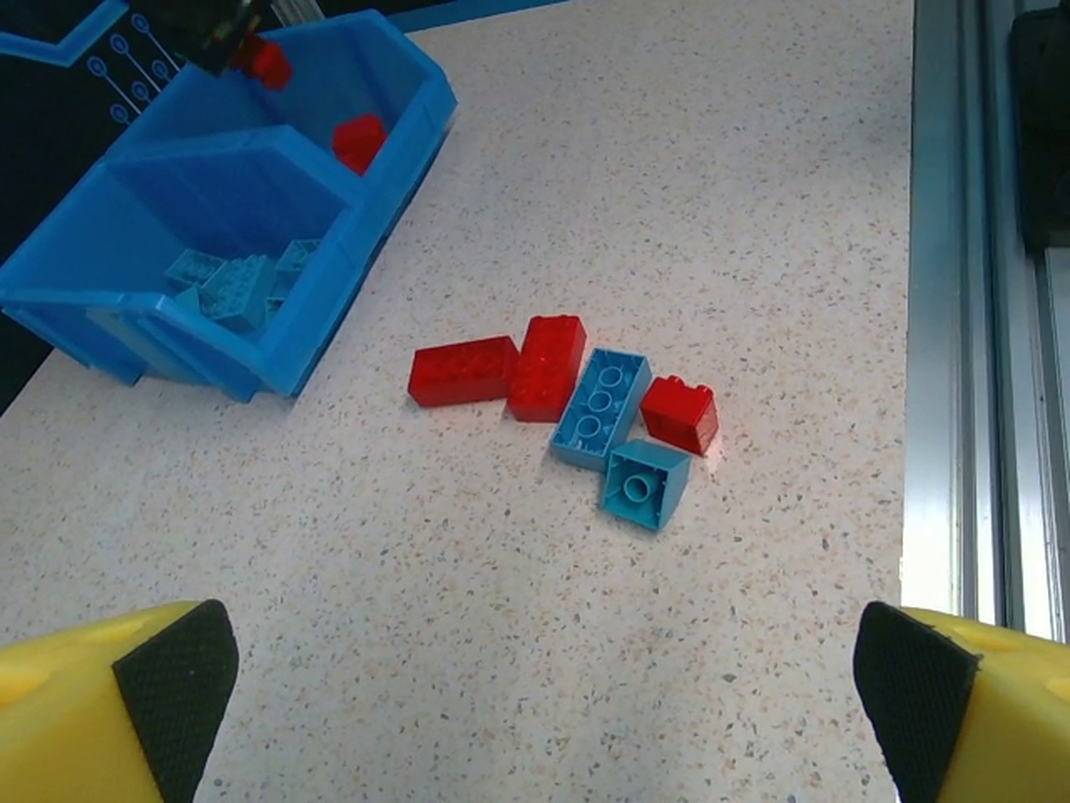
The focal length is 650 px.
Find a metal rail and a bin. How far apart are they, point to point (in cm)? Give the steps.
Metal rail: at (987, 335), depth ≈ 32.5 cm
Bin: at (251, 360), depth ≈ 40.1 cm
Offset across the image ≈ 40.4 cm
Depth offset = 40.1 - 32.5 = 7.6 cm
Straight-line distance = √(offset across the image² + depth offset²) = √(40.4² + 7.6²) = 41.1 cm
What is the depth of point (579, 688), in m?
0.291
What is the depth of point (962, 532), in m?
0.277
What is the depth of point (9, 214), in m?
0.576
